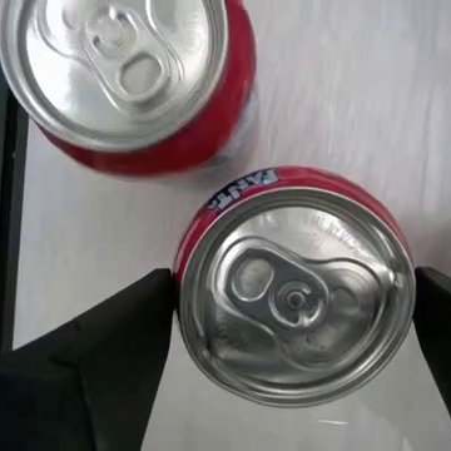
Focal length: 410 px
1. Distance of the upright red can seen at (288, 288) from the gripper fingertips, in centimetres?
Roughly 1.2 centimetres.
